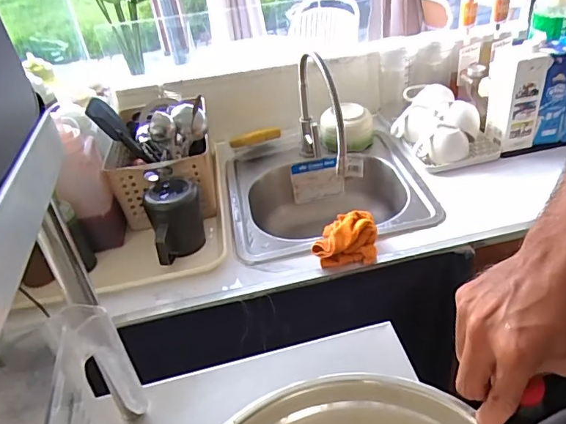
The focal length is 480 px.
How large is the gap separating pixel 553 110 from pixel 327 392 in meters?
0.773

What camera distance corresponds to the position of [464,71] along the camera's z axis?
40.04 inches

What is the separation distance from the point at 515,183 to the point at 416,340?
371mm

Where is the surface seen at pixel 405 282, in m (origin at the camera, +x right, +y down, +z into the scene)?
(0.200, 0.114, 0.767)

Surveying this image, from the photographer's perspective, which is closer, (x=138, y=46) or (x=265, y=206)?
(x=265, y=206)

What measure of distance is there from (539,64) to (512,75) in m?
0.050

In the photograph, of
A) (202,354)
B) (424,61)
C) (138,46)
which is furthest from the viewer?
(138,46)

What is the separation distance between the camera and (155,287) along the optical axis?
2.483ft

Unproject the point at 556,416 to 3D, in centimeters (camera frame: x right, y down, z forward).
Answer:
(23.3, 17.4, 39.3)

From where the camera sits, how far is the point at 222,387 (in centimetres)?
57.1

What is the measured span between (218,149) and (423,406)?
2.611 feet

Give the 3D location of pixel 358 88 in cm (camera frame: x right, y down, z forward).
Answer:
(17.1, -27.8, 105.1)

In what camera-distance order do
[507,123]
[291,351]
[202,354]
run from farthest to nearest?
[507,123]
[202,354]
[291,351]

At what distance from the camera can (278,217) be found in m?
1.012

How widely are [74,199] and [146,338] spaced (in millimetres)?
235

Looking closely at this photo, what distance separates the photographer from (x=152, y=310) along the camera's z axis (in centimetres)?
73.2

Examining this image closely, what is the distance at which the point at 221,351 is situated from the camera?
0.748m

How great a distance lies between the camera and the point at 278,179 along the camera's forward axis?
975mm

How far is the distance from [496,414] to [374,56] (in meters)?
0.880

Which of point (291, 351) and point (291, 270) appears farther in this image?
point (291, 270)

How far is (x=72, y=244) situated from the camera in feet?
1.458

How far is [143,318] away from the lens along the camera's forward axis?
71.8cm

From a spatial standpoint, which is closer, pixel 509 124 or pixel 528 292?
pixel 528 292
